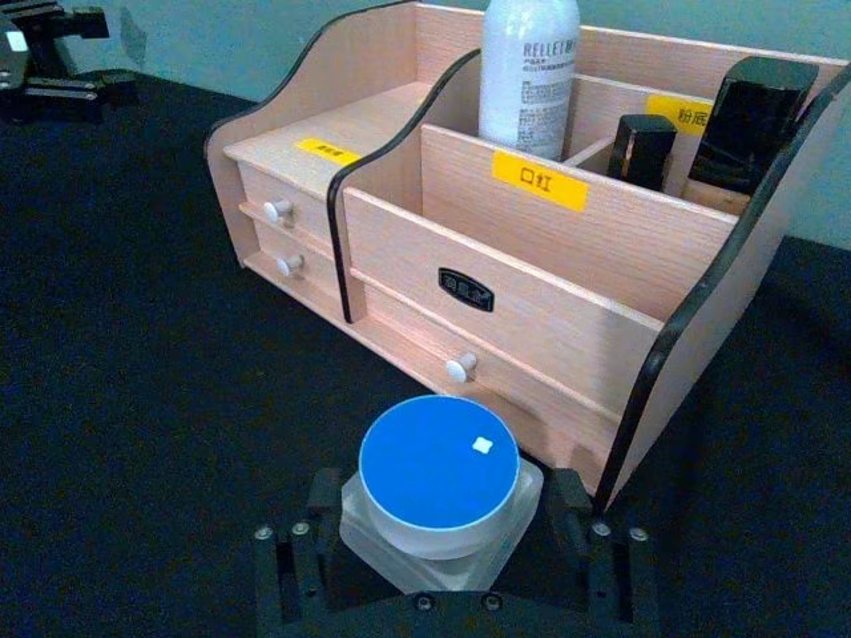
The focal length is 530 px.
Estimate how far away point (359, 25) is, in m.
0.347
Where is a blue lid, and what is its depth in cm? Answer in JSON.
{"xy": [439, 455], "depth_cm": 17.5}
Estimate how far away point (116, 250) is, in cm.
38.5
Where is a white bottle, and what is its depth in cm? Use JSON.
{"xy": [529, 33], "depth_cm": 22.4}
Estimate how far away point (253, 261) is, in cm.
35.4
